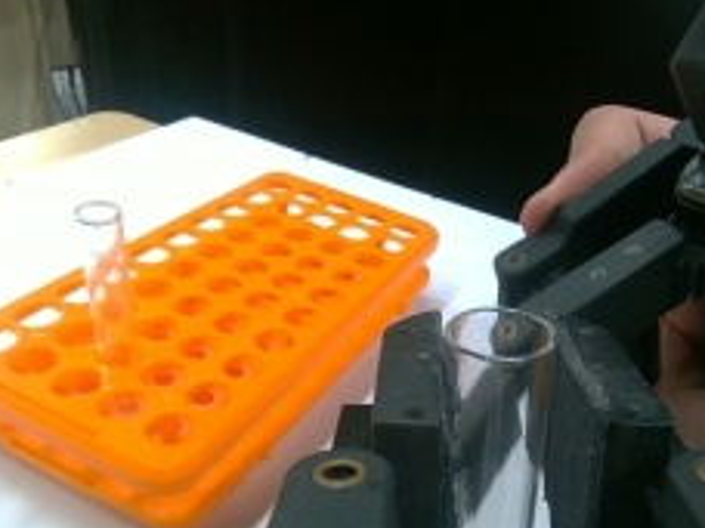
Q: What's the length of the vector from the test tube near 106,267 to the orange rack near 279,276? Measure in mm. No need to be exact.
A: 108 mm.
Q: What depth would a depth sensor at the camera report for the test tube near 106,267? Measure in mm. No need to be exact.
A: 237 mm.
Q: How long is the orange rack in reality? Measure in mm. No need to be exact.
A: 232 mm.
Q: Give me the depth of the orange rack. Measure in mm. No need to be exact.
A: 337 mm.
